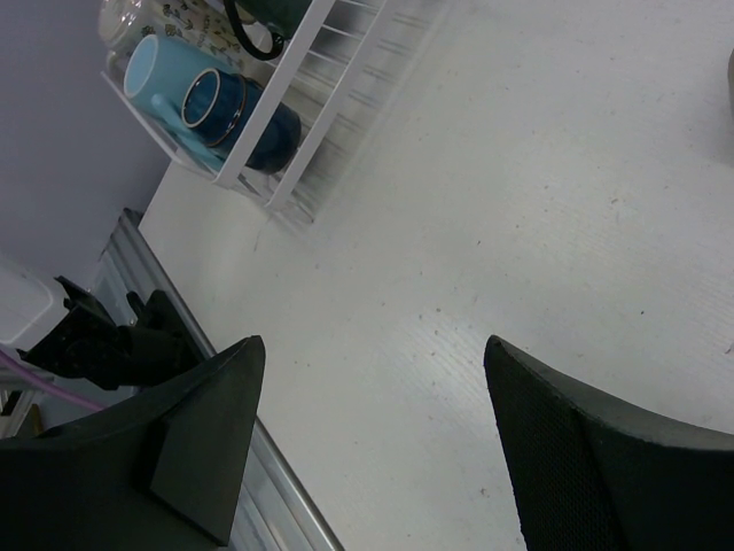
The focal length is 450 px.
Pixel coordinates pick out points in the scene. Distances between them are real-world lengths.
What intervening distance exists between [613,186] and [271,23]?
0.328 meters

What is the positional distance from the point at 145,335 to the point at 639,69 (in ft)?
1.583

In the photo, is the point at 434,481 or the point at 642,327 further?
the point at 434,481

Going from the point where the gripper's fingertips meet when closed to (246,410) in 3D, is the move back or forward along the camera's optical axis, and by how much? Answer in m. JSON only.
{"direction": "back", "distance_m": 0.022}

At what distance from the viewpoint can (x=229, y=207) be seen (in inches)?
20.30

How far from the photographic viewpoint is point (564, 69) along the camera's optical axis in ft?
1.000

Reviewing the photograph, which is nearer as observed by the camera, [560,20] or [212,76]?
[560,20]

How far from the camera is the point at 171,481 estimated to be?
8.2 centimetres

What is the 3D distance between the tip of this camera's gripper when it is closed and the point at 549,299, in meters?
0.171

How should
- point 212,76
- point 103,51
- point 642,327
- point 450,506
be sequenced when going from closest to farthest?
point 642,327 → point 450,506 → point 212,76 → point 103,51

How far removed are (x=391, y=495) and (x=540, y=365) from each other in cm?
24.5

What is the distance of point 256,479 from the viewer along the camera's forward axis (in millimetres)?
398

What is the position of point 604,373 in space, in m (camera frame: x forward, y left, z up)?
(0.254, -0.130, -0.052)

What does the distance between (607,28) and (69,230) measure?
694 mm

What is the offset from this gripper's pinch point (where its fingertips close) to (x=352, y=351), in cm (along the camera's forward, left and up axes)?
(21.7, 1.8, -3.8)

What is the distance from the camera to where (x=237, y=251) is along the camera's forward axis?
1.605 feet

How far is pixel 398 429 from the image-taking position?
327 mm

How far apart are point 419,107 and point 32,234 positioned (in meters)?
0.570

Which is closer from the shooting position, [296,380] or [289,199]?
[296,380]

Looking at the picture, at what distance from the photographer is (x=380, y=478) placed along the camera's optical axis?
32.8 cm

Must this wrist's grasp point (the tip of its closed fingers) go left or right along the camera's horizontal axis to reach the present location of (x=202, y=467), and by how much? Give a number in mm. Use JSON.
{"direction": "left", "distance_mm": 36}

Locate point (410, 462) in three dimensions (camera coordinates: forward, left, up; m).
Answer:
(0.316, -0.024, -0.126)

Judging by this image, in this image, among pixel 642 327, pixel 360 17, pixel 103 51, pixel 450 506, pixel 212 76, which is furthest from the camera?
pixel 103 51

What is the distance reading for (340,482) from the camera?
348mm

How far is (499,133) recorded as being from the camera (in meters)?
0.326

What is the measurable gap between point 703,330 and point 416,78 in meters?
0.285

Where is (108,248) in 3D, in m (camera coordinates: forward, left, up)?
(0.679, 0.406, 0.052)
